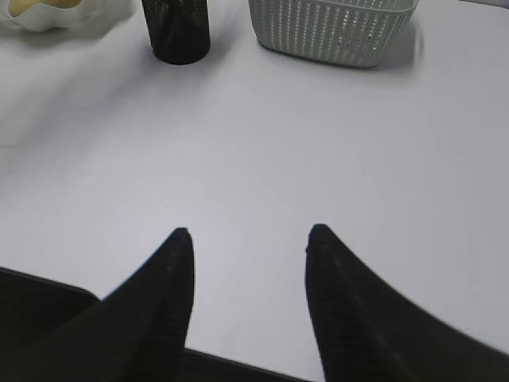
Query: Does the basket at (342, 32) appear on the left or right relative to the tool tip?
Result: Right.
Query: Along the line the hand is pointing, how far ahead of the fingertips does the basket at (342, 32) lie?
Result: 37.3 cm.
